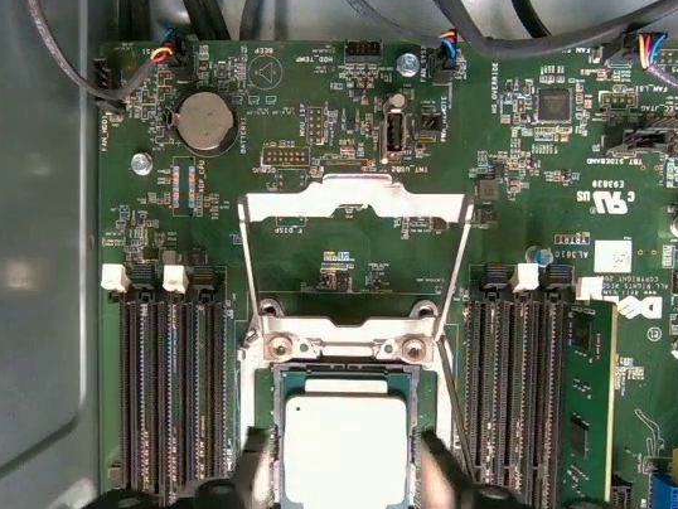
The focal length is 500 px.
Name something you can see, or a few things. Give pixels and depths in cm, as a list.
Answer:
- green motherboard [296, 106]: 18.2 cm
- cpu [345, 454]: 17.2 cm

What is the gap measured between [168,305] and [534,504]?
0.494 ft

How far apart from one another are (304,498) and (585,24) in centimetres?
20.6

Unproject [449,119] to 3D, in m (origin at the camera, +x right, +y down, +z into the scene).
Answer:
(0.039, -0.048, 0.183)

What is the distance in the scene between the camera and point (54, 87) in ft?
0.51

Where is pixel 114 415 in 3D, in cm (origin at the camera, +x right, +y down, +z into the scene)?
(-8.3, 5.9, 17.7)

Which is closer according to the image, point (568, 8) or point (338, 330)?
point (338, 330)

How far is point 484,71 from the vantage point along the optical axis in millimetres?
183

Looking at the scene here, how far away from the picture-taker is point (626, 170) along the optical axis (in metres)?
0.18

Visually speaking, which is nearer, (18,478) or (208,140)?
(18,478)

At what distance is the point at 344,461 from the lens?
17.2 centimetres

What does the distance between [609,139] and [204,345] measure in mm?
163

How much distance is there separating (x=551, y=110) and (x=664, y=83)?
0.04 meters

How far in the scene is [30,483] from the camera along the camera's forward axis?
0.14 m

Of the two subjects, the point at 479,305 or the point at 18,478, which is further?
the point at 479,305

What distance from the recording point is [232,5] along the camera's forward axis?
0.650 ft

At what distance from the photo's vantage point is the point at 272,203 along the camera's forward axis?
177 mm

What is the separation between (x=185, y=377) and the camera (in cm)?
17.7
